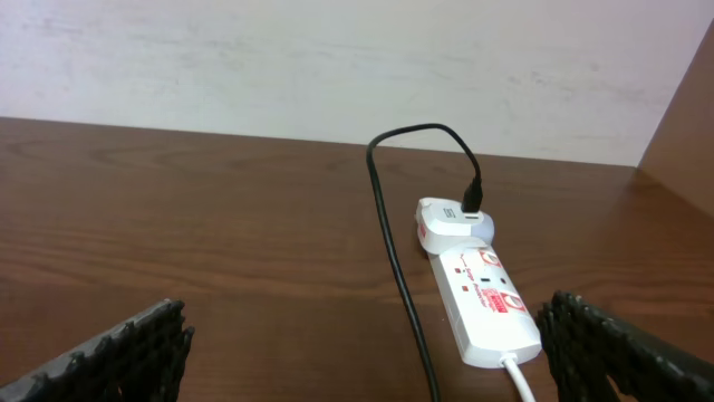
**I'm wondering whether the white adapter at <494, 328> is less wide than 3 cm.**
no

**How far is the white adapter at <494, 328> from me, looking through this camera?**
around 27.0 cm

